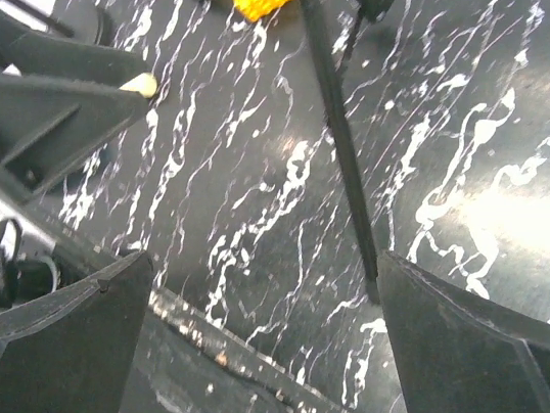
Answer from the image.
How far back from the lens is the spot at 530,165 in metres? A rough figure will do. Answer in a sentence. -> Measured from the camera, the spot at 530,165 is 0.30m away.
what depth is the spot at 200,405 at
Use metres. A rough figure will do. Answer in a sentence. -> The range from the camera to the spot at 200,405 is 0.40m.
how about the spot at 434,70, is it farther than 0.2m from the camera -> yes
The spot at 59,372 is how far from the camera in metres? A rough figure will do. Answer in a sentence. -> In camera coordinates, the spot at 59,372 has a depth of 0.08m.
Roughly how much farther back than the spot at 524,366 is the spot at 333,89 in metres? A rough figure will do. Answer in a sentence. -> Behind the spot at 524,366, at a greater camera distance, sits the spot at 333,89, by 0.17m.
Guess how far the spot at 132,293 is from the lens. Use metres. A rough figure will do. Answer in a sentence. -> The distance between the lens and the spot at 132,293 is 0.13m.
